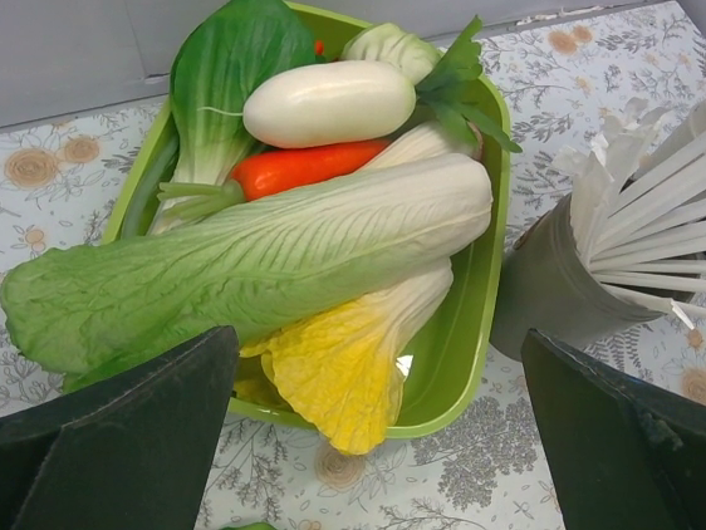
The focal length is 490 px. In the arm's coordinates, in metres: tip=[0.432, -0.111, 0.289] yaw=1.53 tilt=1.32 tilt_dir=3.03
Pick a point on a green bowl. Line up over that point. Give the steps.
Green bowl: pixel (446, 354)
Going straight down, the gripper lands at: (323, 413)
Gap right in the image ≈ 0.109 m
Gap up in the image ≈ 0.068 m
Image right, in the arm's axes = (cos(yaw), sin(yaw)) = (cos(1.53), sin(1.53)) = (0.041, 0.999)
Image up, in the arm's axes = (-sin(yaw), cos(yaw)) = (-0.999, 0.041)
Move = gap right × image right + gap up × image up = 0.109 × (0.041, 0.999) + 0.068 × (-0.999, 0.041) = (-0.063, 0.112) m
New position = tip + move = (0.432, -0.111) + (-0.063, 0.112) = (0.369, 0.001) m
Length of the move = √((-0.063)² + 0.112²) = 0.129 m
Already lined up (within 0.02 m)? 0.129 ≥ 0.02, so no
